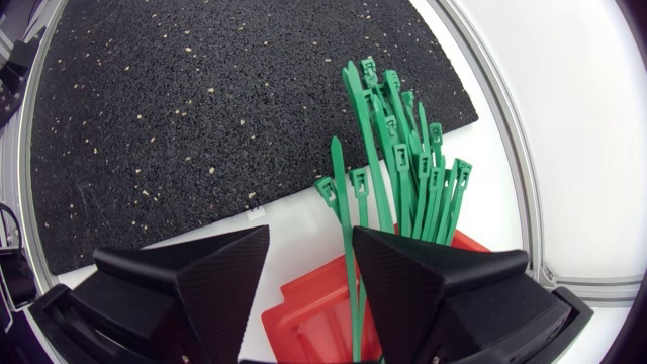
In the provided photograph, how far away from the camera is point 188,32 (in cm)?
18.1

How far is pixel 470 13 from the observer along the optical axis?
279mm

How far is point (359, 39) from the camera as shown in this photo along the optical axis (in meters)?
0.23

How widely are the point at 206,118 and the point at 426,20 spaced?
0.36m

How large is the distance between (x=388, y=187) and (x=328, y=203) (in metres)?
0.12

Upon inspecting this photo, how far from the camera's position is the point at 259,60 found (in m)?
0.20

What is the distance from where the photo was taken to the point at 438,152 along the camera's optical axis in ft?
0.43

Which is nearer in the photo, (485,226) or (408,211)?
(408,211)

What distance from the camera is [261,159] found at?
0.18 m

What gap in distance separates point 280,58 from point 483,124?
310mm

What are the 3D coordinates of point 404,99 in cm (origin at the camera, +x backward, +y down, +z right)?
(-12.4, -4.2, 5.4)

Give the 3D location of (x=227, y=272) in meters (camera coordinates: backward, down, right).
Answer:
(-0.072, 0.036, -0.030)

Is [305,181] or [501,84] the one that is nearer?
[305,181]

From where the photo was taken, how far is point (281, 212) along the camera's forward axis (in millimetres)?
191

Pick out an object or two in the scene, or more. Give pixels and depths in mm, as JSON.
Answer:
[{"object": "red box", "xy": [304, 313], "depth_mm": 117}, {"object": "white tabletop", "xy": [288, 213], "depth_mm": 192}, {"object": "black mat", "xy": [203, 101], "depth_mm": 177}]

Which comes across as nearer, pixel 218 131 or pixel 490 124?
pixel 218 131

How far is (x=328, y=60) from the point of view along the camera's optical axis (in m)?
0.21

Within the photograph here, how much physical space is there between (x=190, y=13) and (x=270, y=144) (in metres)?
0.18
